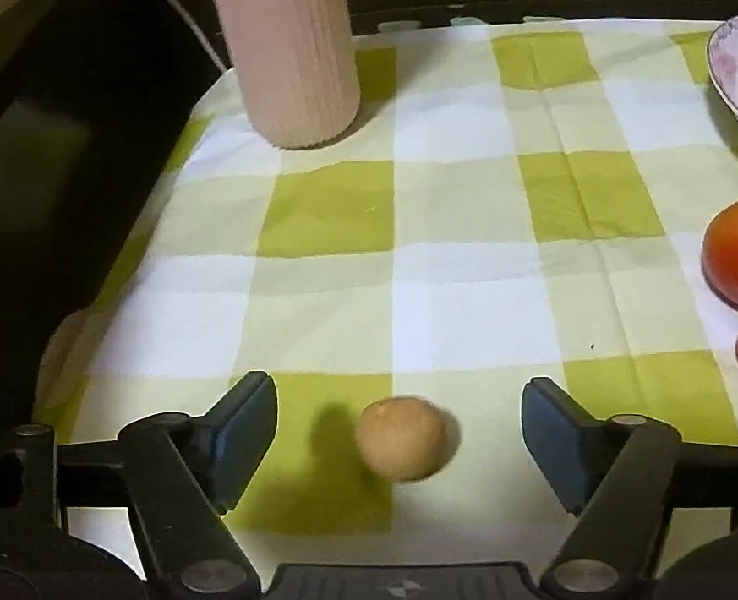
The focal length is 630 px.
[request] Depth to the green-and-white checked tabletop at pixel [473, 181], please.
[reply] approx. 26.7 cm
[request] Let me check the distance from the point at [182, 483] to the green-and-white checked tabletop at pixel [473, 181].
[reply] approx. 21.0 cm
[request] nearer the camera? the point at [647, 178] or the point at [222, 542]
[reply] the point at [222, 542]
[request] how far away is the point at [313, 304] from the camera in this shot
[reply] approx. 23.1 cm
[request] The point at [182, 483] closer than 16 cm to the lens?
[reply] yes
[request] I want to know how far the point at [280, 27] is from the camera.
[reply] approx. 24.6 cm
